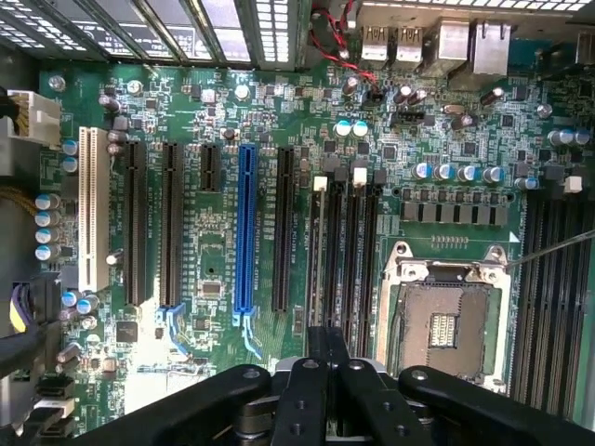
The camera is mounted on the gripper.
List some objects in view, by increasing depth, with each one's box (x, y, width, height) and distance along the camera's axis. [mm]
1. white expansion slot: [78, 126, 32, 166], 186 mm
2. cylindrical capacitor: [342, 76, 17, 21], 190 mm
3. cylindrical capacitor: [99, 95, 22, 17], 190 mm
4. cylindrical capacitor: [393, 85, 19, 20], 191 mm
5. cylindrical capacitor: [407, 89, 21, 17], 191 mm
6. cylindrical capacitor: [480, 86, 24, 20], 191 mm
7. black expansion slot: [123, 141, 24, 165], 191 mm
8. cylindrical capacitor: [34, 193, 26, 17], 193 mm
9. cylindrical capacitor: [34, 210, 26, 18], 193 mm
10. black expansion slot: [160, 143, 24, 164], 194 mm
11. cylindrical capacitor: [35, 243, 26, 18], 194 mm
12. cylindrical capacitor: [451, 114, 22, 16], 194 mm
13. black expansion slot: [271, 147, 24, 165], 195 mm
14. cylindrical capacitor: [61, 290, 21, 18], 197 mm
15. cylindrical capacitor: [412, 163, 20, 16], 198 mm
16. cylindrical capacitor: [456, 165, 22, 17], 199 mm
17. cylindrical capacitor: [483, 166, 21, 18], 199 mm
18. cylindrical capacitor: [514, 177, 25, 13], 200 mm
19. cylindrical capacitor: [548, 129, 26, 17], 201 mm
20. cylindrical capacitor: [57, 342, 24, 21], 202 mm

